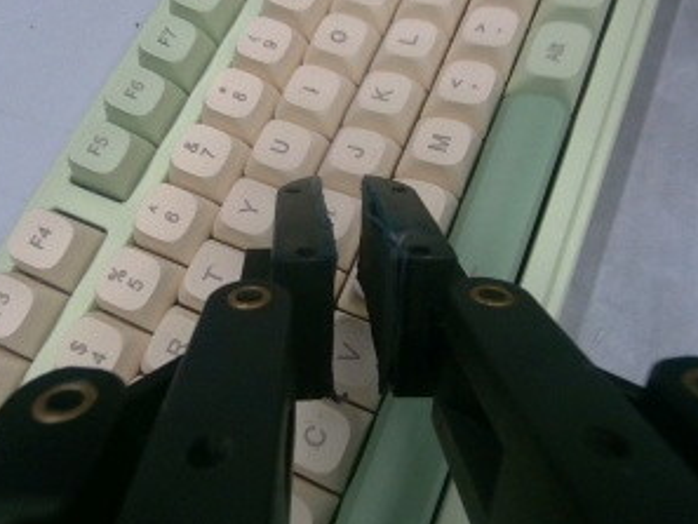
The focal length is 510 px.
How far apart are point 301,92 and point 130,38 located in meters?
0.11

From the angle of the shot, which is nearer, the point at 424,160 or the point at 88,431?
the point at 88,431

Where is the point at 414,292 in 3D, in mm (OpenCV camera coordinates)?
(10, 5, 83)

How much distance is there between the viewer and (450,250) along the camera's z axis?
0.08 m

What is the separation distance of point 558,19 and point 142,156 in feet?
0.39

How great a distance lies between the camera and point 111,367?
0.11 m

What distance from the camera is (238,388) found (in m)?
0.06

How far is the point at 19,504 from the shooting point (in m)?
0.05

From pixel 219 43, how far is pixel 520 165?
0.308 ft

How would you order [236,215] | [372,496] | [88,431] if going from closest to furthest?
1. [88,431]
2. [372,496]
3. [236,215]

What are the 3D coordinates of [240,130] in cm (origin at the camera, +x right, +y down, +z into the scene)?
(-2.9, -3.5, 13.4)

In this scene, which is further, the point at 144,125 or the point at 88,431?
the point at 144,125

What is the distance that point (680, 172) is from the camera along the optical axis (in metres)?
0.15

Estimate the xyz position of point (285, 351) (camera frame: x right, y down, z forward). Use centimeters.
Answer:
(-0.8, 1.2, 6.7)

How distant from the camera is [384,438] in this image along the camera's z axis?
108mm

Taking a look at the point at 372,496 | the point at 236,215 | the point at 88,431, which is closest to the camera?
the point at 88,431

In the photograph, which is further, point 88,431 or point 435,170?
point 435,170

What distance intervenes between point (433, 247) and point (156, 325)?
2.88 inches

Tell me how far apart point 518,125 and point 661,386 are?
80 millimetres

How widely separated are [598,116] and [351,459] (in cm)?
10.5

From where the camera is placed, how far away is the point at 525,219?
0.394 feet

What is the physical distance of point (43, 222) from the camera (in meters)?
0.12

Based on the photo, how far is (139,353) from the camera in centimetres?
11.9
